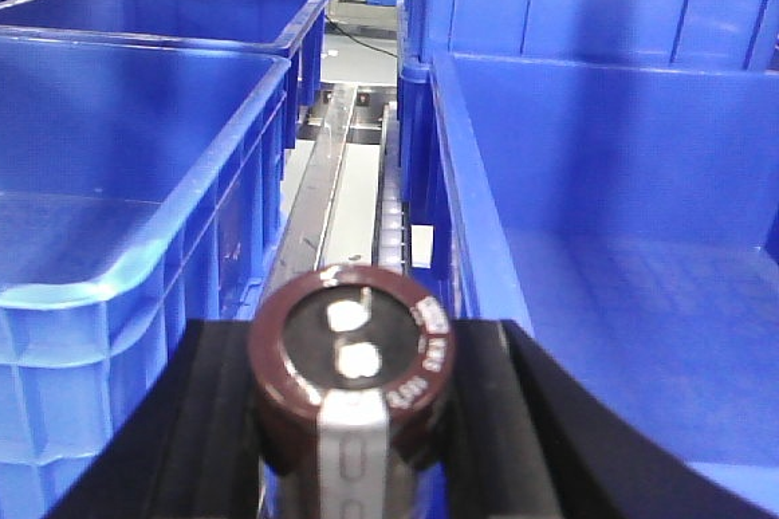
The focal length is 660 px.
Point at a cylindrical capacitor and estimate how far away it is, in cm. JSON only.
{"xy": [351, 343], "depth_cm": 9.3}
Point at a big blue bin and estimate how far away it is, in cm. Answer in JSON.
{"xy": [101, 179], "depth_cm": 63.9}
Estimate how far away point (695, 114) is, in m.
0.564
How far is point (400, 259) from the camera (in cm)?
60.0
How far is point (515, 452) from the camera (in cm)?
8.3
